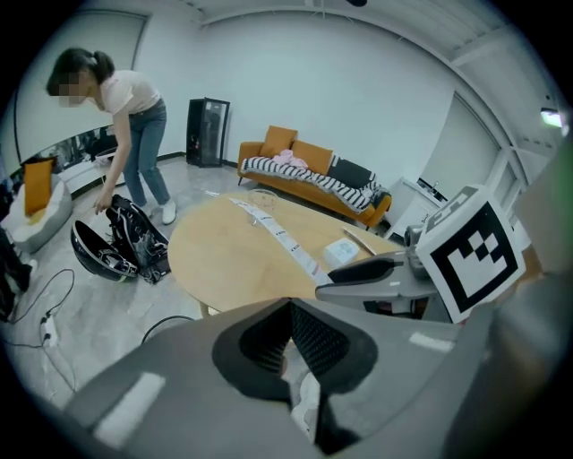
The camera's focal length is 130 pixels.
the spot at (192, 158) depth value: 71.3 inches
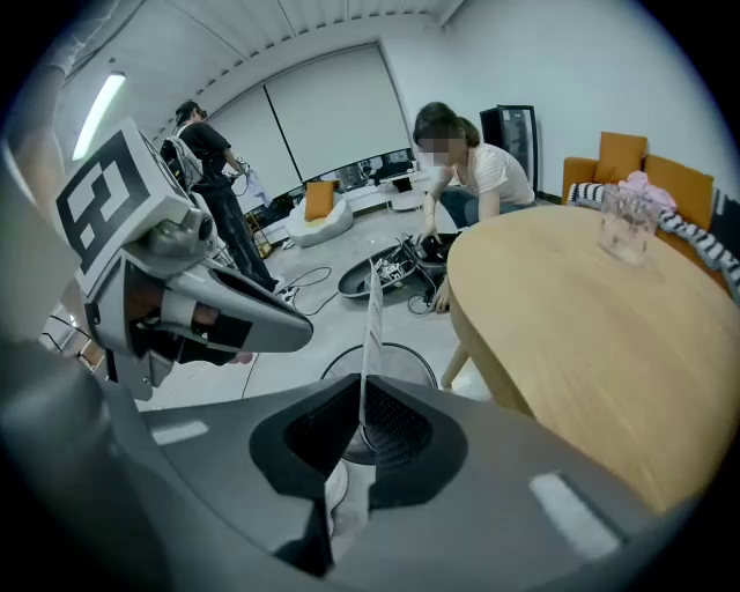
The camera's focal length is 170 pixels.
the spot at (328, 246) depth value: 74.0 inches
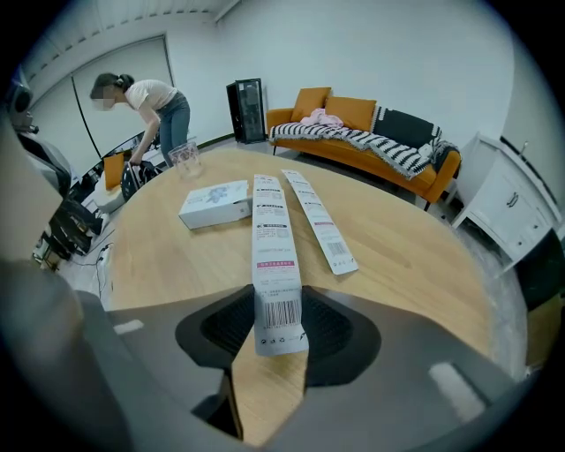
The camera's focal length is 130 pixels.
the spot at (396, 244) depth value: 6.2 inches
